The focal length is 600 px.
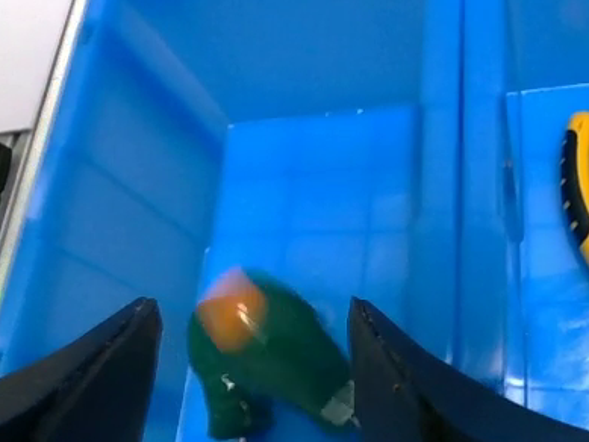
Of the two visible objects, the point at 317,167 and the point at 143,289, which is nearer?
the point at 143,289

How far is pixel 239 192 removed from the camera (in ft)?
1.047

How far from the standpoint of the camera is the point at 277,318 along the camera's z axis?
0.211m

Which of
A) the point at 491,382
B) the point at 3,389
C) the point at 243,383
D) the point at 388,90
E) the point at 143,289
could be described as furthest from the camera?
the point at 388,90

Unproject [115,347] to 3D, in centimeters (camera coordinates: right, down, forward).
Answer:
(-3.5, 2.5, 11.4)

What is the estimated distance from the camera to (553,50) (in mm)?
255

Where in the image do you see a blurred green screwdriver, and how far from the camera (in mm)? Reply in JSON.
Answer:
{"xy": [265, 364], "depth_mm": 211}

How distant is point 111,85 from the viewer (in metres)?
0.250

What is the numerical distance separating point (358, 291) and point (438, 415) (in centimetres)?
19.4

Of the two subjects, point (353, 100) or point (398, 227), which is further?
point (353, 100)

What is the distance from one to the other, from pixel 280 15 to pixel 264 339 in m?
0.137

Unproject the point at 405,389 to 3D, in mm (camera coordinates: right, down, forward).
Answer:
(18, 27, 94)

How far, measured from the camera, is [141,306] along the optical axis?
14.1 centimetres

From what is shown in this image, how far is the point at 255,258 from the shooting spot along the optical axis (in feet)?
0.983

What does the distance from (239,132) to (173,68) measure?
58 millimetres

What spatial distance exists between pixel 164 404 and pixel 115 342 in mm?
168

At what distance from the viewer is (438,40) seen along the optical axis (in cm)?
17.8

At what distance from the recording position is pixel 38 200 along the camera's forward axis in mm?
214
